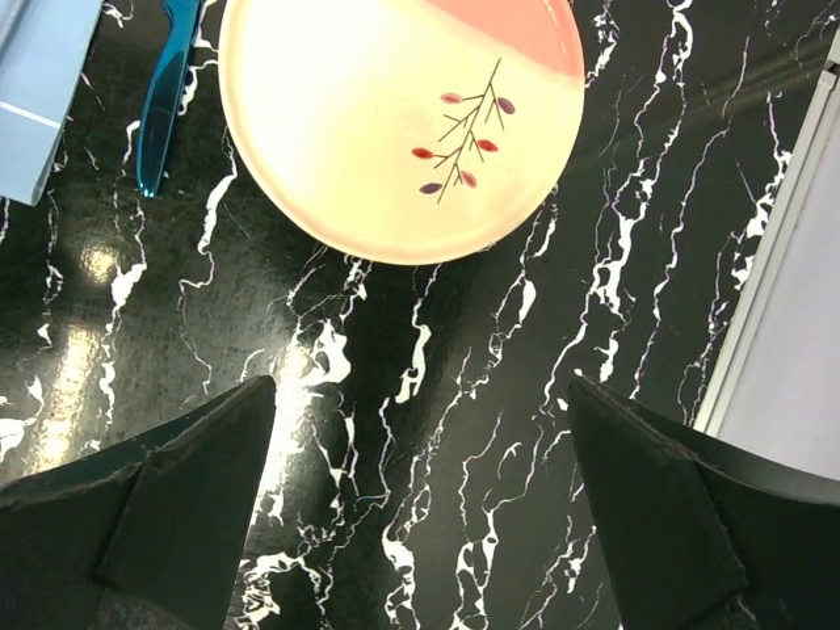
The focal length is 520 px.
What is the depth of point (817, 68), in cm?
34.5
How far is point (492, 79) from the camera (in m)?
0.305
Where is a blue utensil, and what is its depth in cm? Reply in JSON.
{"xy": [164, 92], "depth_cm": 28.5}
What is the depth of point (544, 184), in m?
0.313
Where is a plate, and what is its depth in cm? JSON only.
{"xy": [407, 127], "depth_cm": 30.2}
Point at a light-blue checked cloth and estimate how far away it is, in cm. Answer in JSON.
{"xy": [45, 42], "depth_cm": 27.2}
